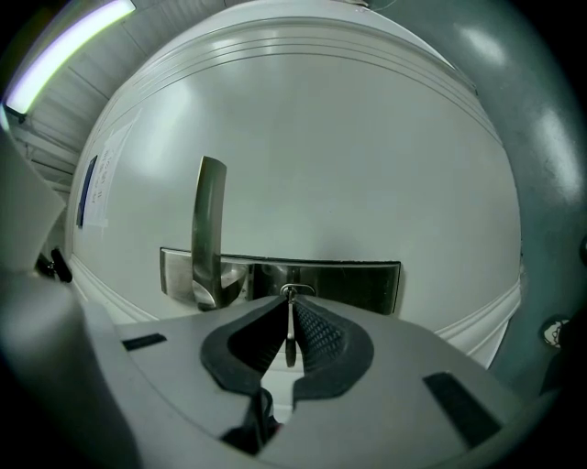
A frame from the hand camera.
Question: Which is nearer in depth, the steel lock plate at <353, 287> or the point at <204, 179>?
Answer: the point at <204, 179>

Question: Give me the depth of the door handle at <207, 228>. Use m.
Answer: 0.095 m

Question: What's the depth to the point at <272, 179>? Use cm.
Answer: 16.1 cm

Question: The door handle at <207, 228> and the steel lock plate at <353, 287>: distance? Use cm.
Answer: 15.5 cm

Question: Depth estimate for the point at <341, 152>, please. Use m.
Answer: 0.161 m

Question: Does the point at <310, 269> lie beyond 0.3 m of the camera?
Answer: nope

